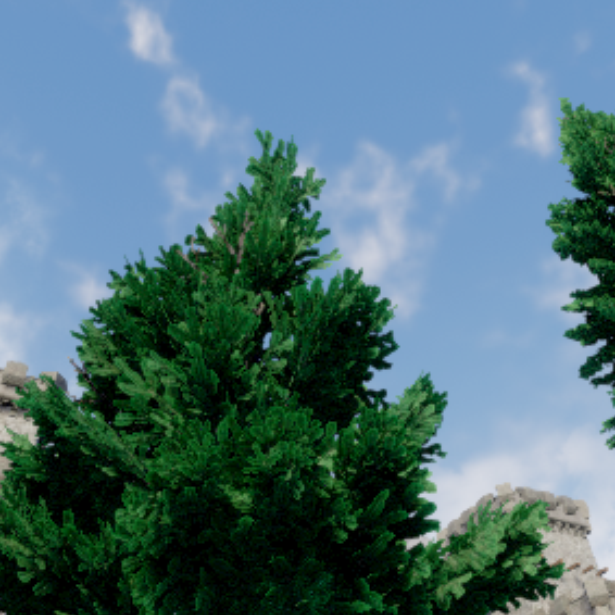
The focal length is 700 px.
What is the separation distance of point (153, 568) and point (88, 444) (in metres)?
1.51

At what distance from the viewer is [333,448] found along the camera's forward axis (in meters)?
4.99

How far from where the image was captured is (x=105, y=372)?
16.7 feet

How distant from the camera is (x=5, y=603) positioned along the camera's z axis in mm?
3639

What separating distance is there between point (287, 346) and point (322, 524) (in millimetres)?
1393

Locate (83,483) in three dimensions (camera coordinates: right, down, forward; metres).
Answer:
(-1.50, 1.22, 4.69)

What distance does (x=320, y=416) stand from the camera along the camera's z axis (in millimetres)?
5726

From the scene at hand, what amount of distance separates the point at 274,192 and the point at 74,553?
15.7 feet

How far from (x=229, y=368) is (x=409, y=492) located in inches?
60.1

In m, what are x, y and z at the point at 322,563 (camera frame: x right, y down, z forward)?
(0.08, 1.25, 3.20)

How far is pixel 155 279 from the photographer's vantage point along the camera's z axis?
532cm

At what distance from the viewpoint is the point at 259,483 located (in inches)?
128

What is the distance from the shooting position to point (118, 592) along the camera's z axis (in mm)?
3645

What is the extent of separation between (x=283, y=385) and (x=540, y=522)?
2271 millimetres

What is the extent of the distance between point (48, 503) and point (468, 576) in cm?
296

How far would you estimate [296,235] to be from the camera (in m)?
6.30

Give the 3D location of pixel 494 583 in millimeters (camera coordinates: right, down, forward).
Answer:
(1123, 1663, 3900)

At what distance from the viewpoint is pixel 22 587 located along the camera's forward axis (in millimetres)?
3418
